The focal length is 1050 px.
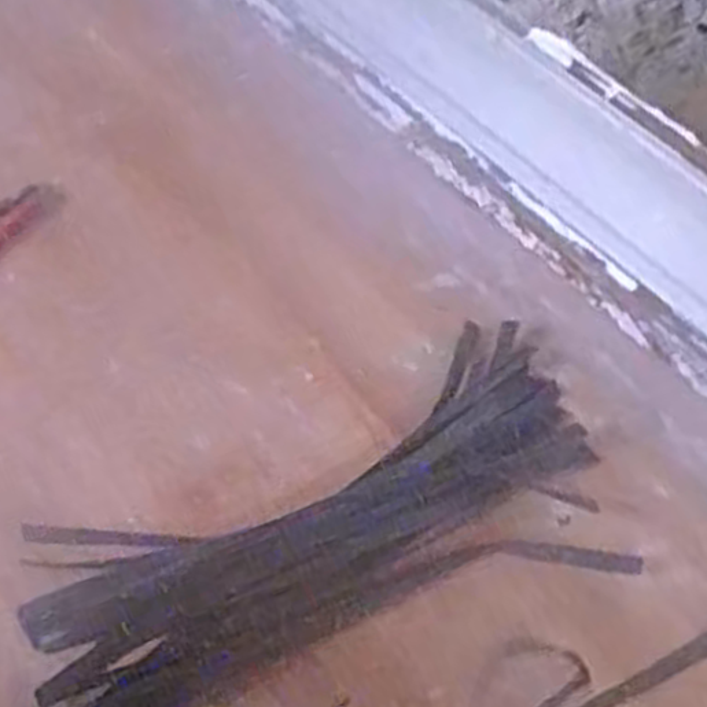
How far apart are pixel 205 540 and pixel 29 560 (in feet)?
0.334

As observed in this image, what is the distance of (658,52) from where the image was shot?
6.740 feet

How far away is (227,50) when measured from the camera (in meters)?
0.811

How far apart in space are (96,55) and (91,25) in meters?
0.031

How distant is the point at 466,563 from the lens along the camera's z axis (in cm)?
57.9

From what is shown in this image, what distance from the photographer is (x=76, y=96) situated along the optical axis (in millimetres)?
779

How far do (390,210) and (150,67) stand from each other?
0.223m

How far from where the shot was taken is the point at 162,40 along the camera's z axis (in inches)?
32.11

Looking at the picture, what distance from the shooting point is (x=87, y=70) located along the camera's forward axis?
79.1cm

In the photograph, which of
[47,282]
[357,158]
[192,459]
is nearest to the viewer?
[192,459]

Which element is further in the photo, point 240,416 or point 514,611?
point 240,416

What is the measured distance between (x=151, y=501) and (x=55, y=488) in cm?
6.0

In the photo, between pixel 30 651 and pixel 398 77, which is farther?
pixel 398 77

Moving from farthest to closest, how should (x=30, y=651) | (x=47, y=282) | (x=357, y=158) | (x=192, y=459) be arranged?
1. (x=357, y=158)
2. (x=47, y=282)
3. (x=192, y=459)
4. (x=30, y=651)

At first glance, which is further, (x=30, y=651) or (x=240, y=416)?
(x=240, y=416)

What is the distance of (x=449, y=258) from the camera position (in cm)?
70.9

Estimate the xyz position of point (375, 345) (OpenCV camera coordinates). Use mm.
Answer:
(12, -4, 664)

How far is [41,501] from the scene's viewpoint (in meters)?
0.598

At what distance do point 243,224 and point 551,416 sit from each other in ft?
0.824

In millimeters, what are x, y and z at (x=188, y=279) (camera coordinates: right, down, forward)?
(-111, -48, 696)

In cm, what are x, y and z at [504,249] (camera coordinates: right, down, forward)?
(9.8, -6.8, 72.1)

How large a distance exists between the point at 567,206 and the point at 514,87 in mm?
91

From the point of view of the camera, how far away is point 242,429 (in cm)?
62.9
